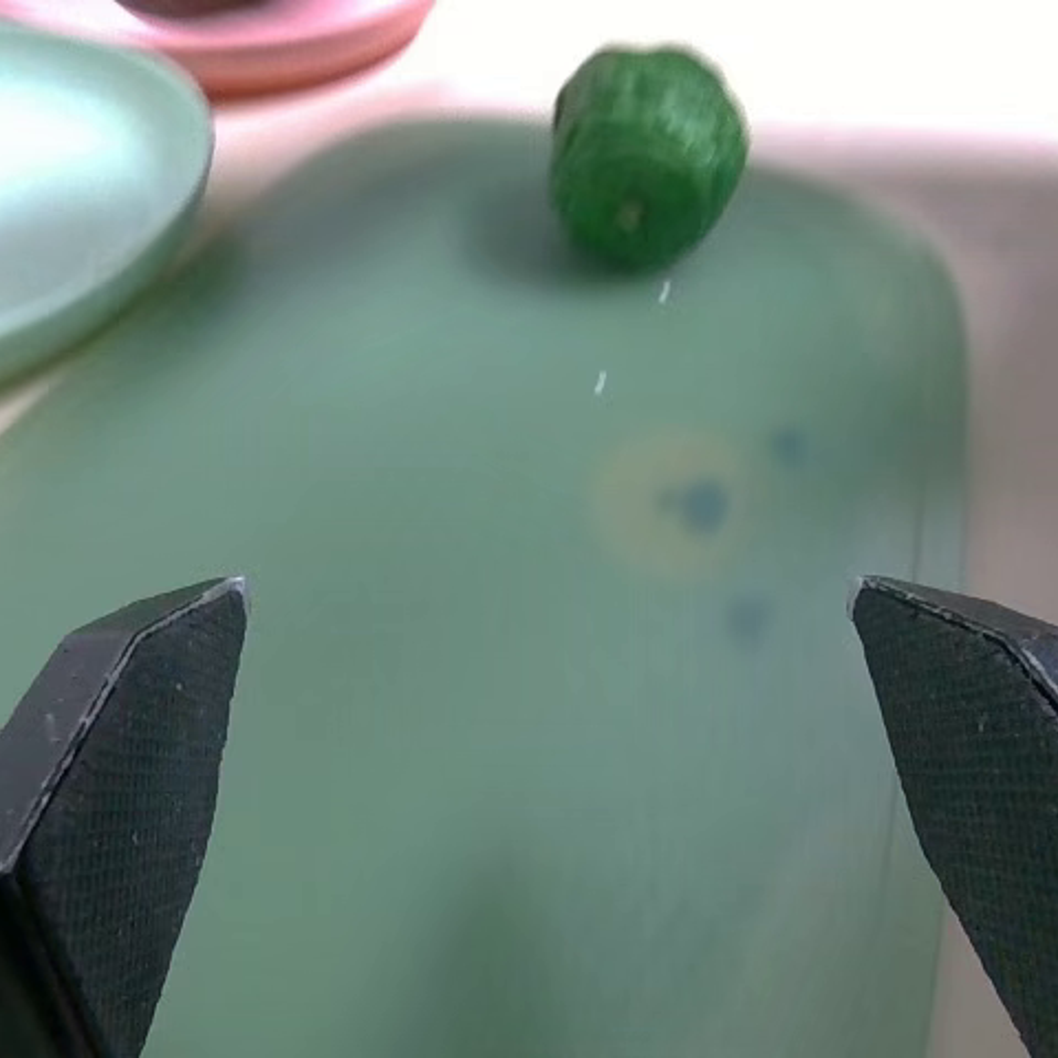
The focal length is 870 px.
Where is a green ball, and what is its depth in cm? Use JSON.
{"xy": [646, 155], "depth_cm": 21.8}
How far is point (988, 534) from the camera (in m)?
0.20
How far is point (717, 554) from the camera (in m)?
0.19
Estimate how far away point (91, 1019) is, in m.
0.06
